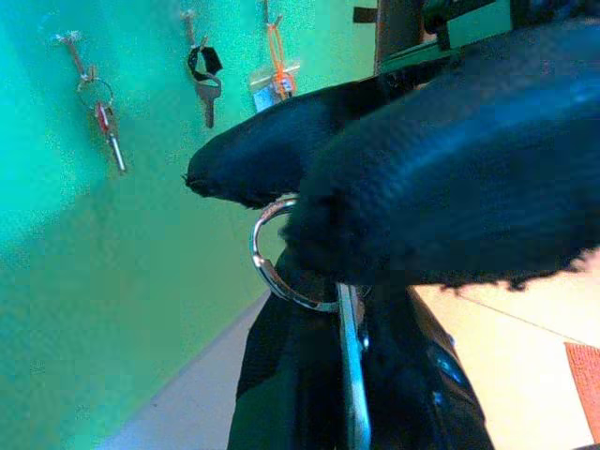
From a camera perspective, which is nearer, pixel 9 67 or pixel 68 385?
pixel 9 67

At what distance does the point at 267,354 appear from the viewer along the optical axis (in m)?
0.07

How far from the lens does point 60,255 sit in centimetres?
26.2

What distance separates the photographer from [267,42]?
0.36 m

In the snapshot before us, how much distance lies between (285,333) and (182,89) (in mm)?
278

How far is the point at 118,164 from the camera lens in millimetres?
269

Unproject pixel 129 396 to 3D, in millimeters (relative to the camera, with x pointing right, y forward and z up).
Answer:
(-162, 357, -158)

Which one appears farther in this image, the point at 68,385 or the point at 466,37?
the point at 68,385

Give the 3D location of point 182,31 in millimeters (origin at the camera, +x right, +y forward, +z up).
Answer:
(-90, 283, 148)

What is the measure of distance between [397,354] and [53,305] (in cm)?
28.4

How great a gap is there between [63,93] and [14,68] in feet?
0.09

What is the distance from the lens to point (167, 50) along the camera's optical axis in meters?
0.28

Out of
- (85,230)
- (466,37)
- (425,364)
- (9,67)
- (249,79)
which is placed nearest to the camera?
(425,364)

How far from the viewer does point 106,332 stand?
1.023 ft

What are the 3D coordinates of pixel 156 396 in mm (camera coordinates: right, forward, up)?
(-149, 387, -172)

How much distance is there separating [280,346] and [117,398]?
352mm

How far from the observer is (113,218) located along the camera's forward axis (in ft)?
0.94

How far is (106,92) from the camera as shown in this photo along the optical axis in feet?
0.82

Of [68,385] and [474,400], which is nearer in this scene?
[474,400]

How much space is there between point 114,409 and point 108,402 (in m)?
0.01

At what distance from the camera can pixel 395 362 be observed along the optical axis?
2.44 inches

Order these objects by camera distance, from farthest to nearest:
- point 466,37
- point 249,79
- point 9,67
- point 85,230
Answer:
point 249,79
point 85,230
point 9,67
point 466,37

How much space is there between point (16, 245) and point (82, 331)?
9.0 centimetres
